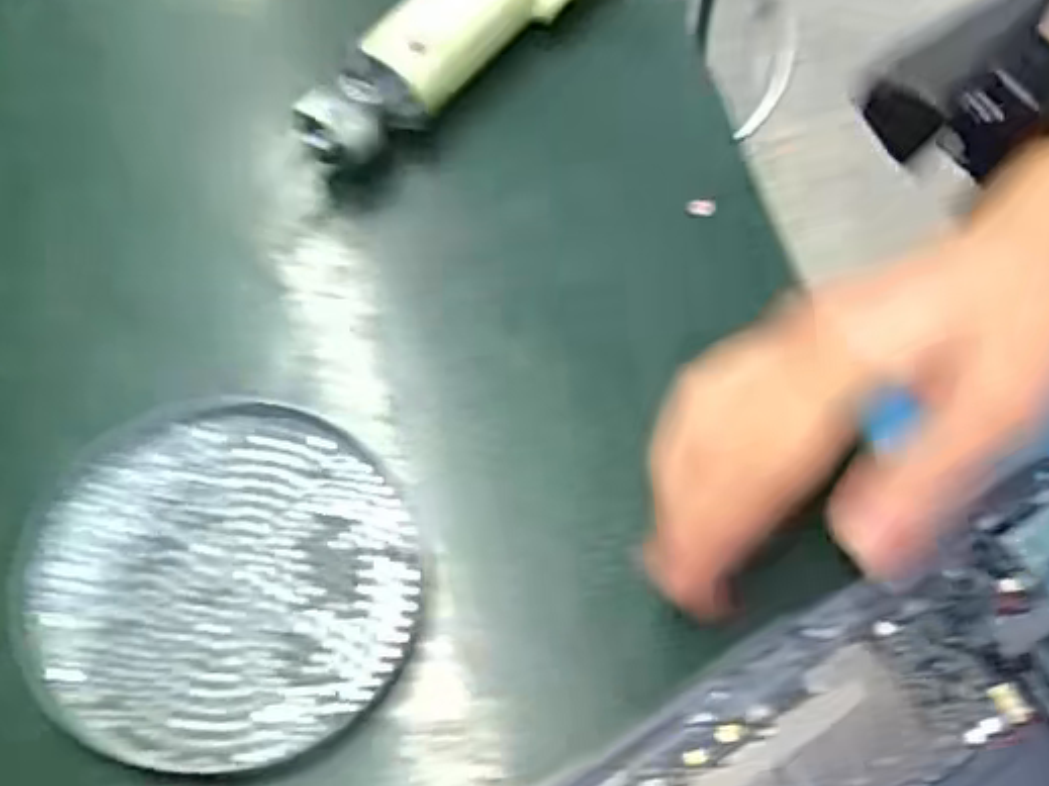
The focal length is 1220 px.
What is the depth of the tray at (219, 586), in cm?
37.3
